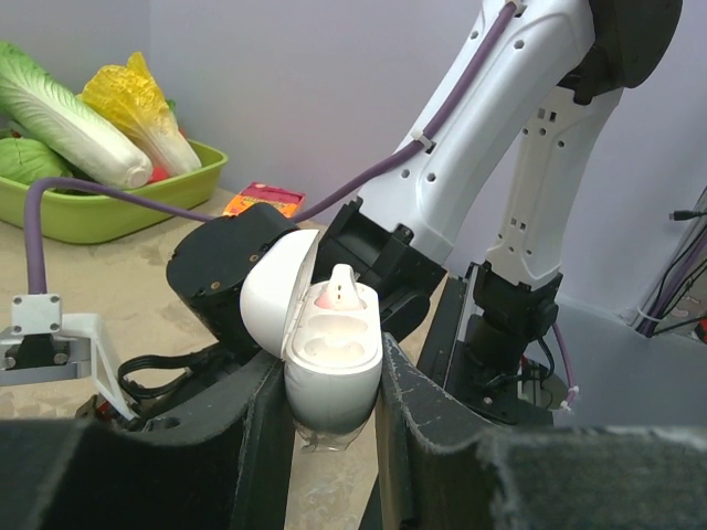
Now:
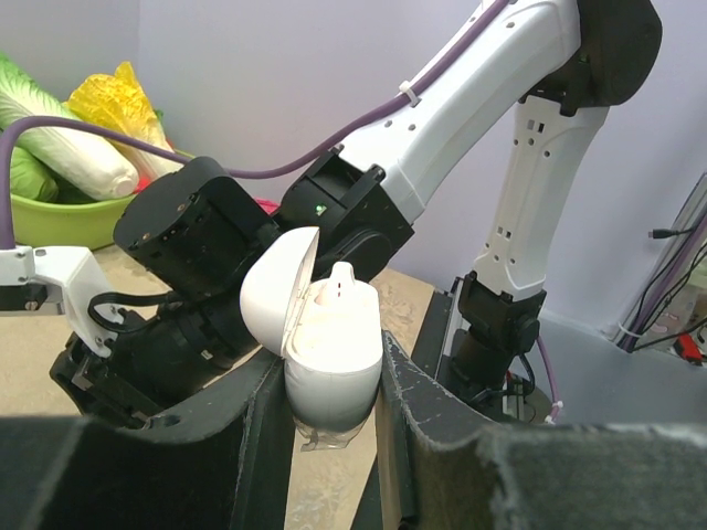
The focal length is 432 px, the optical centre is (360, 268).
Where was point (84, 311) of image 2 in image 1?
moved
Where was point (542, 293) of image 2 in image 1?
[559, 276]
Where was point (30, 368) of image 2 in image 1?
hidden
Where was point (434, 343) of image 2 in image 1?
[448, 329]
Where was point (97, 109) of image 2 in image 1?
[110, 101]
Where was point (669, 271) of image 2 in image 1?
[691, 253]
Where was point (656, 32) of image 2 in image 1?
[676, 5]
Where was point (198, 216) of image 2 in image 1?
moved
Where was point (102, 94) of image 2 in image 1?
[114, 85]
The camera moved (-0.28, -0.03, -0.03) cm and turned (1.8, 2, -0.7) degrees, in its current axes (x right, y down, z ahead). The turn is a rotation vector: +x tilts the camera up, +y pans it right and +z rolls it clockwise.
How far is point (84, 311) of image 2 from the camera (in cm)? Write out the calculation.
Match in image 1: it moved, so can't triangulate
Depth by eye ≈ 24.4 cm
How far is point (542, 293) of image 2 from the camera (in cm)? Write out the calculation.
Match in image 1: (559, 276)
Lens distortion: small
Without the rotation = (559, 276) rotated by (-1.8, -2, 0.7) degrees = (541, 292)
Shift in x = 541 - 542 = -1 px, too small to triangulate
Depth by eye ≈ 46.1 cm
